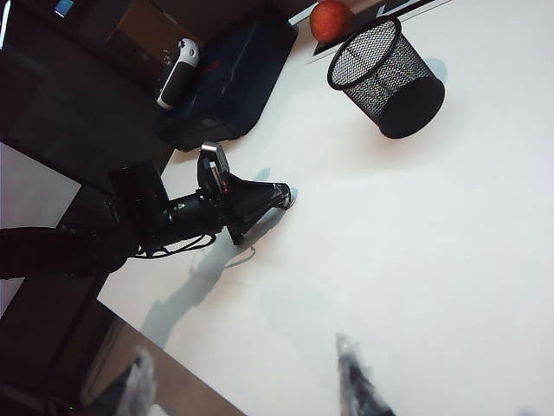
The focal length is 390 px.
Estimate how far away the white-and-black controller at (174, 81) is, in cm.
87.1
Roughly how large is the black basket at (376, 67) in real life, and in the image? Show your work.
Physical span: about 12.7 cm
Edges: (352, 35), (417, 129)
Span in the image = sqrt((417 - 352)^2 + (129 - 35)^2) = 114 px
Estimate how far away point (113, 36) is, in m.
2.714
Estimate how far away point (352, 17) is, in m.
0.682
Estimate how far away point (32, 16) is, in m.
2.659
